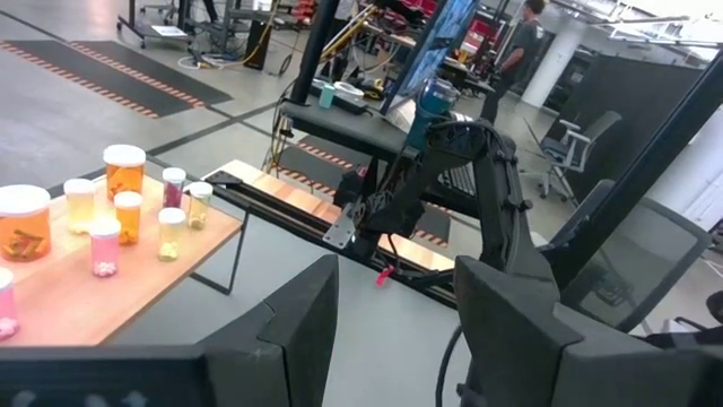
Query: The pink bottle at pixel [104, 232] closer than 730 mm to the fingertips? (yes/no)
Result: Yes.
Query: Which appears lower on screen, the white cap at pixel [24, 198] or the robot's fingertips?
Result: The robot's fingertips.
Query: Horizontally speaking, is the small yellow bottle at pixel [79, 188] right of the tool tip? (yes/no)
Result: No.
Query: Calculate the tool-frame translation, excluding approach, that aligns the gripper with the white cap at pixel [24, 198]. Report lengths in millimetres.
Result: Left 338 mm, down 55 mm.
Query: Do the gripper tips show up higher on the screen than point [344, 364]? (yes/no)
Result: Yes.
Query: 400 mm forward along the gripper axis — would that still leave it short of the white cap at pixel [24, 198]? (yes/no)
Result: No.
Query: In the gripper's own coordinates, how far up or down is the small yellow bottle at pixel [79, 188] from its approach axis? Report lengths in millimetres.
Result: Down 59 mm.
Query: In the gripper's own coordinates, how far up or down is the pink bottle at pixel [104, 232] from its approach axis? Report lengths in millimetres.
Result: Down 90 mm.
